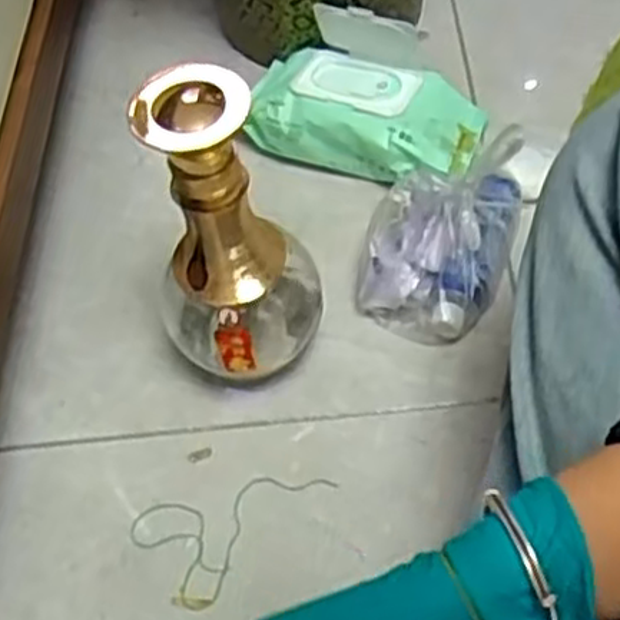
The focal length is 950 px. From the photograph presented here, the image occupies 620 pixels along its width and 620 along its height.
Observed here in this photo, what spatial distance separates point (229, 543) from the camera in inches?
23.81

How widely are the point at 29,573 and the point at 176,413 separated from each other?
13.0cm

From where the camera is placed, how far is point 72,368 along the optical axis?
0.68 meters

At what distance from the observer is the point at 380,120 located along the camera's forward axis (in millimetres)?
707

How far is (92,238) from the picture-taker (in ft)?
2.42

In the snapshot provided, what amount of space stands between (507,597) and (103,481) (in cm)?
36.2

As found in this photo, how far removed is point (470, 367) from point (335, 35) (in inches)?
11.51

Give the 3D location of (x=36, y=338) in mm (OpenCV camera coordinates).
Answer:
(-194, 19, 696)

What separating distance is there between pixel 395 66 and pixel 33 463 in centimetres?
39.7

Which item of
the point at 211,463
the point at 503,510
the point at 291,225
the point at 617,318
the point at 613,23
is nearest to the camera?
the point at 503,510

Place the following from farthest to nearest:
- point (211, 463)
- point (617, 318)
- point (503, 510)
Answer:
point (211, 463) → point (617, 318) → point (503, 510)

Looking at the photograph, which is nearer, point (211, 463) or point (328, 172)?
point (211, 463)

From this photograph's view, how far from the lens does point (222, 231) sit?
55.1 centimetres

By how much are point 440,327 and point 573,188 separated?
0.742 feet

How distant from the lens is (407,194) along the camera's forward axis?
2.171ft

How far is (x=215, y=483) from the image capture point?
2.050ft

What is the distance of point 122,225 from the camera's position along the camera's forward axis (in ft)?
2.47

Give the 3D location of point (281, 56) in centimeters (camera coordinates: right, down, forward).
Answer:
(-2.5, -21.9, 80.6)

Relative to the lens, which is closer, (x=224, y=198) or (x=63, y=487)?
(x=224, y=198)

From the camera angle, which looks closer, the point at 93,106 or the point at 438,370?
the point at 438,370

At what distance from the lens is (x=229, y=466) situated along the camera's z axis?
62.9 centimetres

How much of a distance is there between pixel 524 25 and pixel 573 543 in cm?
60.6

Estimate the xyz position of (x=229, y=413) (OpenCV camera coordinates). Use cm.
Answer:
(-5.3, 6.8, 65.2)
